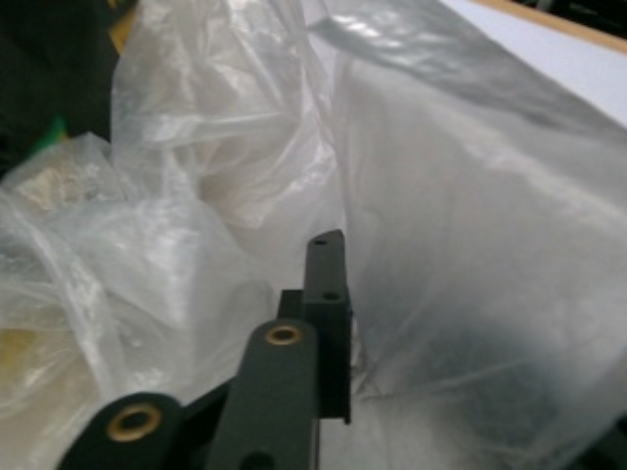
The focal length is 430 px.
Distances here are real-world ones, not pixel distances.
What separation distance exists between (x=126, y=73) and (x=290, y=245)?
0.120 m

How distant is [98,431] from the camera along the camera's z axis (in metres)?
0.056

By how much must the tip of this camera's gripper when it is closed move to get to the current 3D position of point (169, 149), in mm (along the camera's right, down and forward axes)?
(-79, -45, 85)

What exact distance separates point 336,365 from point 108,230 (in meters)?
0.122

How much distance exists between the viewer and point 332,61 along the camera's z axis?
23.3cm

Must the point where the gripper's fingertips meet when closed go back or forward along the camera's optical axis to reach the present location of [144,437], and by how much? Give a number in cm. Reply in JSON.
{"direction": "back", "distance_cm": 5.8}

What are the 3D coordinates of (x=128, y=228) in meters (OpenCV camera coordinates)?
(-0.070, -0.003, 0.165)

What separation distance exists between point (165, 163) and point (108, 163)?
0.088 feet

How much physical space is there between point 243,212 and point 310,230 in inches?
1.25

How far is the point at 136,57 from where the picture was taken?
0.210 meters

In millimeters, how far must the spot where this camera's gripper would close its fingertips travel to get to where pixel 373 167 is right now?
91

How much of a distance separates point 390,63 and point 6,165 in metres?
0.194

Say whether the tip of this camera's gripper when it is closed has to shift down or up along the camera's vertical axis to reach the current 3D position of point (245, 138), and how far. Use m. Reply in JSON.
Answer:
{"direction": "up", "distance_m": 0.053}

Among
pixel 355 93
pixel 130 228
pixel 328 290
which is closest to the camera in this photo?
pixel 328 290

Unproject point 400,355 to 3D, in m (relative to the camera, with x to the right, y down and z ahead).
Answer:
(0.027, 0.037, 0.130)

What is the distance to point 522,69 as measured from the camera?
234 mm

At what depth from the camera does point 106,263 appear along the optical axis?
0.156 m

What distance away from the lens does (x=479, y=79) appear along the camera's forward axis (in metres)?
0.225

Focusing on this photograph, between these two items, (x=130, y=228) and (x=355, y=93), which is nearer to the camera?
(x=130, y=228)

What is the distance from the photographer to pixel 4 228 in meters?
0.167

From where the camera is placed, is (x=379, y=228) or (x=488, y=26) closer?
(x=379, y=228)

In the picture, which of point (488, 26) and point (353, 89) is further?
point (488, 26)

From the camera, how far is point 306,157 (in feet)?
0.670

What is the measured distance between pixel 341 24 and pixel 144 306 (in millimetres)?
197

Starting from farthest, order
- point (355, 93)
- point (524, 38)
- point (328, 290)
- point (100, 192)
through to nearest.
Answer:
point (524, 38)
point (355, 93)
point (100, 192)
point (328, 290)

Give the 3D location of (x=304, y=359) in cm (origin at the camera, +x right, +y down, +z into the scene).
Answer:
(-0.1, 1.9, 6.5)

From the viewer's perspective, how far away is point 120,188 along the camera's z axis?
0.193 metres
